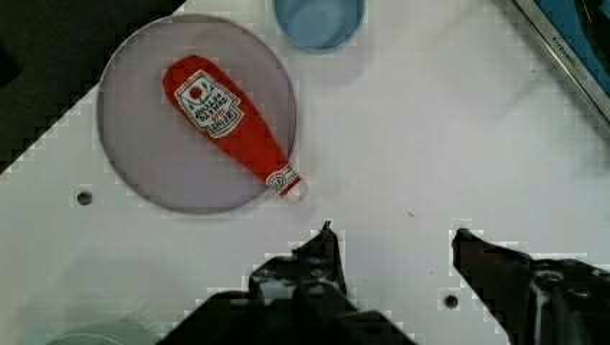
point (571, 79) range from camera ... 22 in
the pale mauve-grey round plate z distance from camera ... 21 in
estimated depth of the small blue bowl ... 21 in
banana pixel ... not in frame
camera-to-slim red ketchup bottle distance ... 20 in
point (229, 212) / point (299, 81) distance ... 7 in
